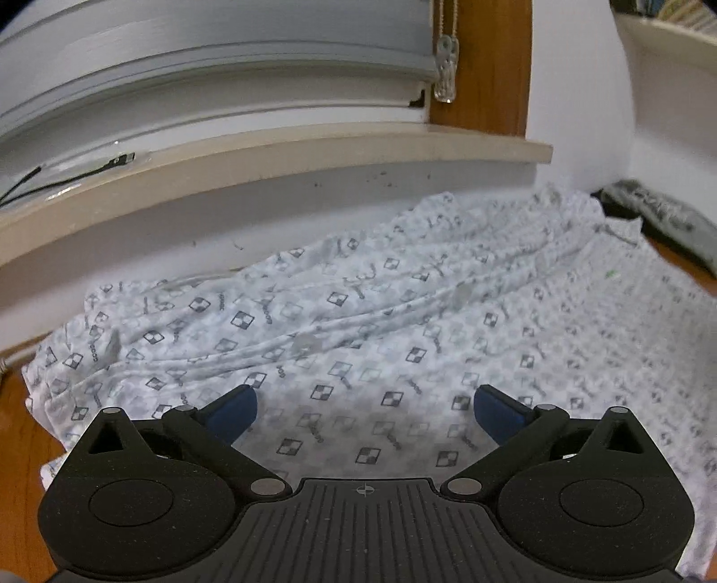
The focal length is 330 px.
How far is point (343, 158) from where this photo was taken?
0.808 feet

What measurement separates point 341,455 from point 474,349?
0.103 m

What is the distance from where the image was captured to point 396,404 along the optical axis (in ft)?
0.543

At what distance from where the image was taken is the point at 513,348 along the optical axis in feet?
0.649

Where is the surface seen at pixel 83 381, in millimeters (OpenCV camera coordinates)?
(-151, 39, 129)

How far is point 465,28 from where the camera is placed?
0.957ft

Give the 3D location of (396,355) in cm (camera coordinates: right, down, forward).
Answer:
(1.7, 2.7, 19.0)

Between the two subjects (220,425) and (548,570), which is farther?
(220,425)

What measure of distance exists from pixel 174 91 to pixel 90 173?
0.402ft

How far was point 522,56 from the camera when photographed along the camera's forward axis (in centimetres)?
29.8

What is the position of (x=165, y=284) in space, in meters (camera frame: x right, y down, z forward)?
(-0.154, -0.019, 0.226)

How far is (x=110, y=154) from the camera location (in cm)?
22.9

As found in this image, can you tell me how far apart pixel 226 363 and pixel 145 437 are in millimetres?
89

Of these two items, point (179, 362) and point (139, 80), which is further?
point (139, 80)

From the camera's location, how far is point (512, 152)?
340 millimetres

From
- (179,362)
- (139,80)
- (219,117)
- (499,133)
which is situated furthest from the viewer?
(499,133)

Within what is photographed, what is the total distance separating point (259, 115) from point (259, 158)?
0.460ft

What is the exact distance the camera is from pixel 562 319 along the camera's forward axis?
0.722ft

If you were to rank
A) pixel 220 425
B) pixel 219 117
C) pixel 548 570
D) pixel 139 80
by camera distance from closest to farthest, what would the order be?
pixel 548 570
pixel 220 425
pixel 139 80
pixel 219 117

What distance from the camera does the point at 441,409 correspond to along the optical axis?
0.163 metres

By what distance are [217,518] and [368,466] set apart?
0.099 meters

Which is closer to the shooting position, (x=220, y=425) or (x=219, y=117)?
(x=220, y=425)

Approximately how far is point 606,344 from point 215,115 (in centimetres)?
40.5
